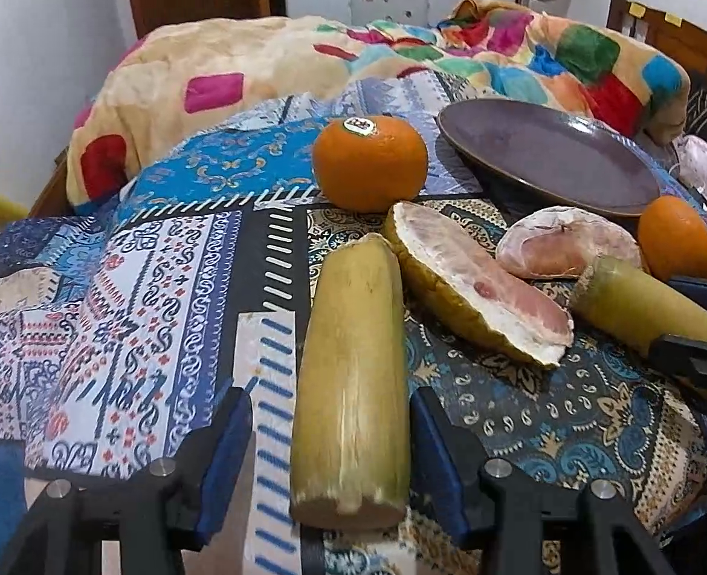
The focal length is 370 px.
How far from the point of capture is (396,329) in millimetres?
126

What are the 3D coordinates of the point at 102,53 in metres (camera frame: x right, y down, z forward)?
(-1.470, -1.435, 1.511)

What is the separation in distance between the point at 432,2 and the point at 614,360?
2.197 m

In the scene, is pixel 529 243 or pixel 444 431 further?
pixel 529 243

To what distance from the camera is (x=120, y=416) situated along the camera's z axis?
0.125m

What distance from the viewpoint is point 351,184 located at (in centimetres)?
18.9

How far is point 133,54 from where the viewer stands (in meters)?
0.531

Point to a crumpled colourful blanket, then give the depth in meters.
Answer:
(512, 51), 0.736 meters

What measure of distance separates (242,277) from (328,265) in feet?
0.186

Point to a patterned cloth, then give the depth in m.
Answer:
(119, 335), 0.156 m

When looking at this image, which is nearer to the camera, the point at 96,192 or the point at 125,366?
the point at 125,366

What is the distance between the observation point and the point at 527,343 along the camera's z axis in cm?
13.9

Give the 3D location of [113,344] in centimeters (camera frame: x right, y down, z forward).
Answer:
(-11.7, 2.7, 15.3)

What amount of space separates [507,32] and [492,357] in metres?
0.981

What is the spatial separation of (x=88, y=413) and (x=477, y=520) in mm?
156

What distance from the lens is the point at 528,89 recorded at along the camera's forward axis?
54.2 centimetres

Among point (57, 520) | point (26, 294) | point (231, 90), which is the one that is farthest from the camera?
point (231, 90)

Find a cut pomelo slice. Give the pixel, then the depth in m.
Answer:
(475, 287), 0.147 m

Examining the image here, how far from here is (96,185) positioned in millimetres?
479

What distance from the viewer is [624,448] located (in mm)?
110
